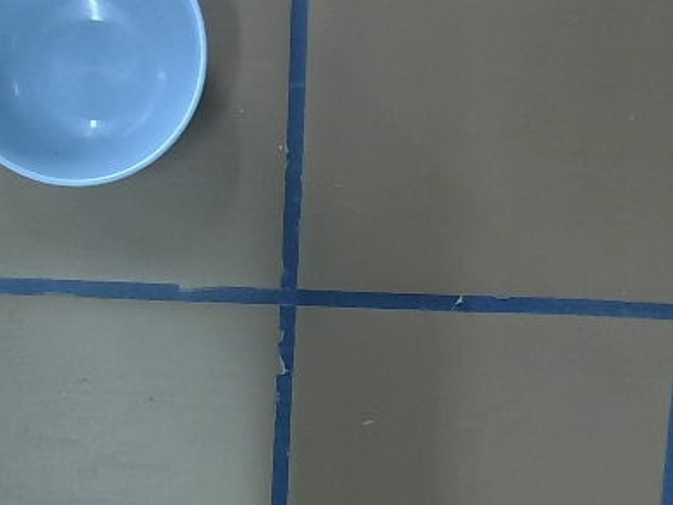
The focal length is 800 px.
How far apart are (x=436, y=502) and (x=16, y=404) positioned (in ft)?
0.854

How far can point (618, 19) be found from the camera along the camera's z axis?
48.2cm

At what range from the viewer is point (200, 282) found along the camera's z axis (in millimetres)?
463

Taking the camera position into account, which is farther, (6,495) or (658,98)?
(658,98)

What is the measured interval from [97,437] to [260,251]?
0.485 ft

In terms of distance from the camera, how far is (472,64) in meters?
0.475

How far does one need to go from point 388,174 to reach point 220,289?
119 millimetres

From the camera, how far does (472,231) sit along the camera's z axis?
1.569ft

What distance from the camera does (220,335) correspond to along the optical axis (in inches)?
18.33

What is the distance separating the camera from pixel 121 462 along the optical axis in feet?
1.516

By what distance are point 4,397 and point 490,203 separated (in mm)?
309

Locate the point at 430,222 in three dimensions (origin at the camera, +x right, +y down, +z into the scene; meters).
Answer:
(0.055, -0.017, 0.476)

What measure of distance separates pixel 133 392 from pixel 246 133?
16.6cm

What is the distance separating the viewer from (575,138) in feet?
1.582

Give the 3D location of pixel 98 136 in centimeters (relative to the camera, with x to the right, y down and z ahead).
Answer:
(-13.4, -6.5, 44.7)

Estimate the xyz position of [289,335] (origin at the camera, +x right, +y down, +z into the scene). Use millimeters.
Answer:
(-28, 49, 470)

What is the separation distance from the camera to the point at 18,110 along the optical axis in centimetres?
43.5

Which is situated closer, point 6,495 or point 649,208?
point 6,495

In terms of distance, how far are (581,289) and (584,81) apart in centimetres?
12.1

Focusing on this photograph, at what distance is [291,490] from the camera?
473 millimetres
